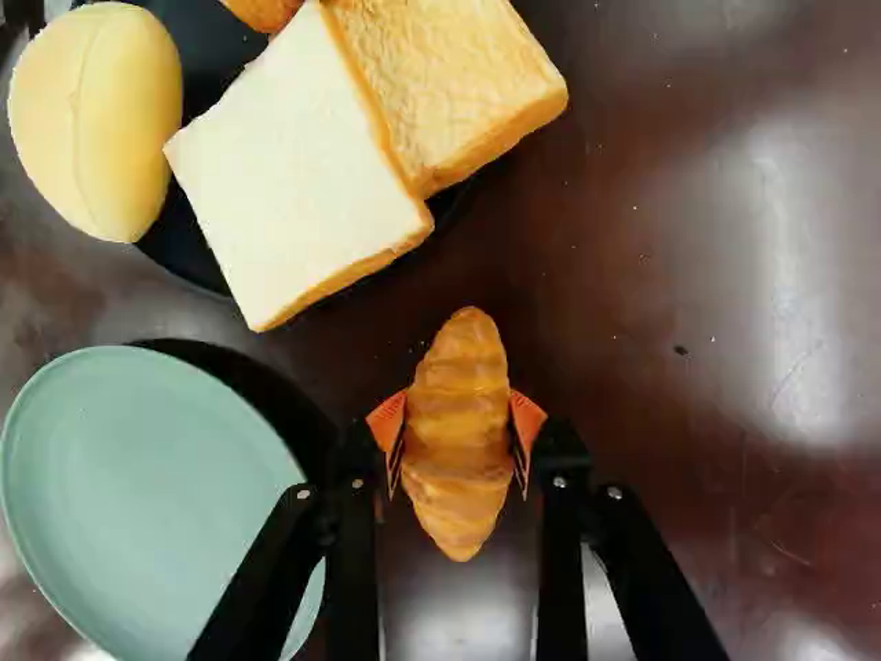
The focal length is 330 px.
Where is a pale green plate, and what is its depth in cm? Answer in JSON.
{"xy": [142, 471], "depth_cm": 22.6}
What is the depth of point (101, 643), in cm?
23.7
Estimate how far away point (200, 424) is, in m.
0.21
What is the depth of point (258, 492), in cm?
21.7
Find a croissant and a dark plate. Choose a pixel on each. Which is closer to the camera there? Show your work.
Croissant: at (457, 467), depth: about 15.9 cm
Dark plate: at (215, 44), depth: about 18.3 cm
Comparison: 15.9 < 18.3
Answer: croissant
